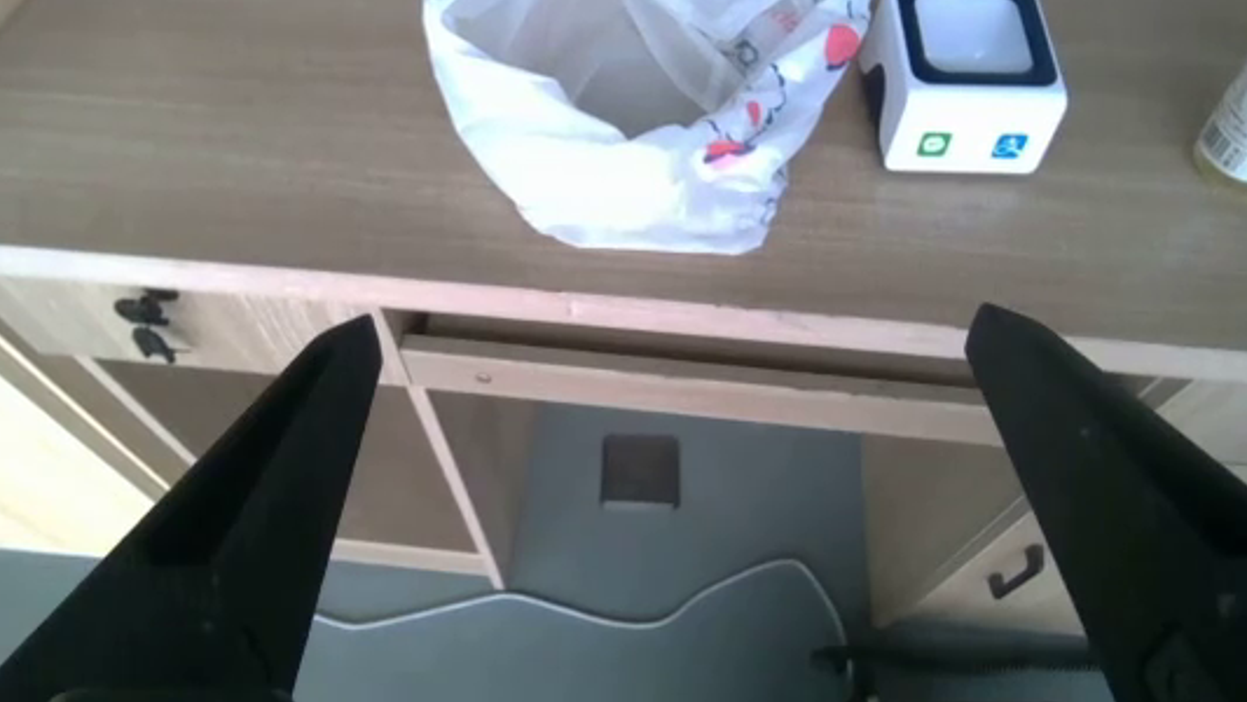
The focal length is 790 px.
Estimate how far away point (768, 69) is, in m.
0.443
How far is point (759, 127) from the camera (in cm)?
42.4
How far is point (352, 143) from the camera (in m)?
0.494
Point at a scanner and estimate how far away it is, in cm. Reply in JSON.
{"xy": [974, 76], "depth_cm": 44.2}
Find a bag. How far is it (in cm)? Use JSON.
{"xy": [635, 87], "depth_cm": 51.4}
